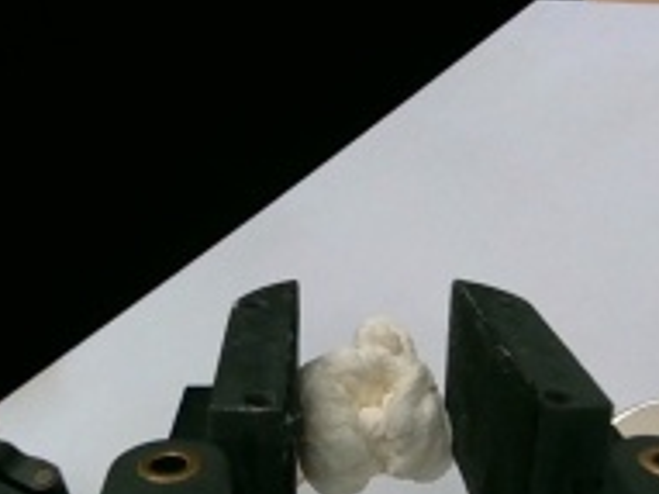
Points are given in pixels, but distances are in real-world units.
<question>Between the spot at (360, 423) and the spot at (602, 126), how far is it? No need to be exact. Use a full sentence.</question>
<answer>Between the spot at (602, 126) and the spot at (360, 423), the distance is 14 inches.</answer>
<question>distance from the spot at (633, 298) to the spot at (277, 367)? No need to be exact. Use a full sentence.</question>
<answer>Taking depth into account, the spot at (633, 298) and the spot at (277, 367) are 10 inches apart.</answer>
<question>the depth at the spot at (277, 367)? No need to be exact. Use a full sentence.</question>
<answer>The estimated depth of the spot at (277, 367) from the camera is 3 inches.</answer>
